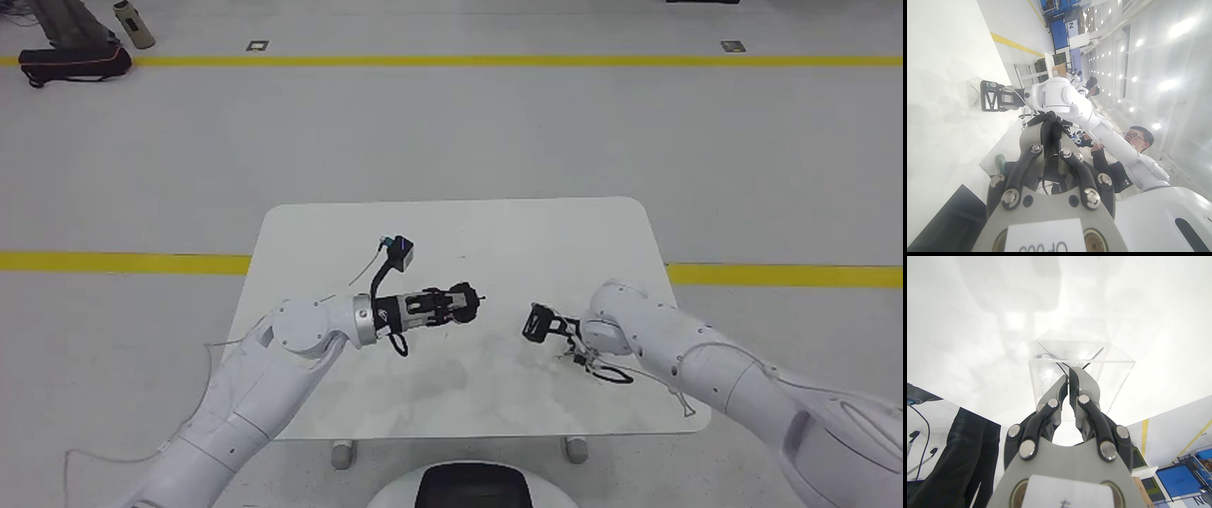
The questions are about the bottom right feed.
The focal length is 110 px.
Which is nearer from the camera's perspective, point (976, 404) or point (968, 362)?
point (968, 362)

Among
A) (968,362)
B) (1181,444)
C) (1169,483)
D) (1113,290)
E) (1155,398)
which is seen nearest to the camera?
(1113,290)

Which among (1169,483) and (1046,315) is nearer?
(1046,315)

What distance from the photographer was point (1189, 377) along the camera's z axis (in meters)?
0.19

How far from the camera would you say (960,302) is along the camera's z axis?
0.290 ft

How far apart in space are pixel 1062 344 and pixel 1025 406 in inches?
4.90

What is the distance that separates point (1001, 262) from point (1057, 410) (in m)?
0.12

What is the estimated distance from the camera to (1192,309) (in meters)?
0.12

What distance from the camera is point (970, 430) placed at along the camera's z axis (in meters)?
0.58

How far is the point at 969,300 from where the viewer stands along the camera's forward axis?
0.291 feet

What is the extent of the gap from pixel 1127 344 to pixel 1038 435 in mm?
138

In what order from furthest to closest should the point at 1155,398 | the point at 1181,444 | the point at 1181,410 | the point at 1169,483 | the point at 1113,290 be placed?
the point at 1169,483 > the point at 1181,444 > the point at 1181,410 > the point at 1155,398 > the point at 1113,290

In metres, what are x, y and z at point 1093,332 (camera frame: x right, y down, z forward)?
(0.028, -0.046, 0.119)

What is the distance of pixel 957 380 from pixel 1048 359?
11.6 cm

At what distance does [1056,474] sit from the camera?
0.05 m

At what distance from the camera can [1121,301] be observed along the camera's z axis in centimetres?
10.4

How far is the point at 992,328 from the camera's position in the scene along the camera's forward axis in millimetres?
104

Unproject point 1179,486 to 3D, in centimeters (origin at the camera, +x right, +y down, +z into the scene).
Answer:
(395.5, 401.1, 372.2)

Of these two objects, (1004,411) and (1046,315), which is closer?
(1046,315)

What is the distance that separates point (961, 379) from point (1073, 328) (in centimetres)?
15.0

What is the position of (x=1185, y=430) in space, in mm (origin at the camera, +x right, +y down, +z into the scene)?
(2614, 1262, 2374)

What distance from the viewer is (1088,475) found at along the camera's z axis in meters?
0.05
